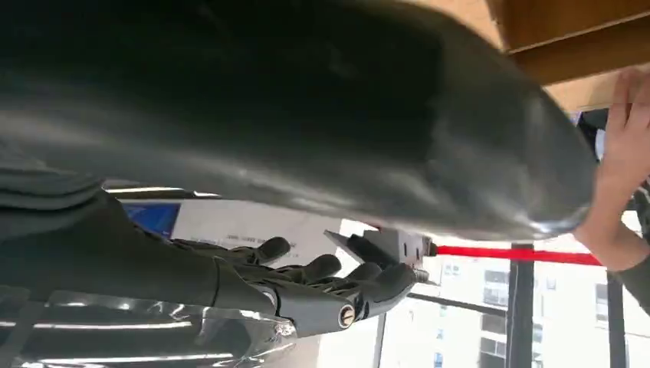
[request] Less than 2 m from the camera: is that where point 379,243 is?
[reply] Yes.
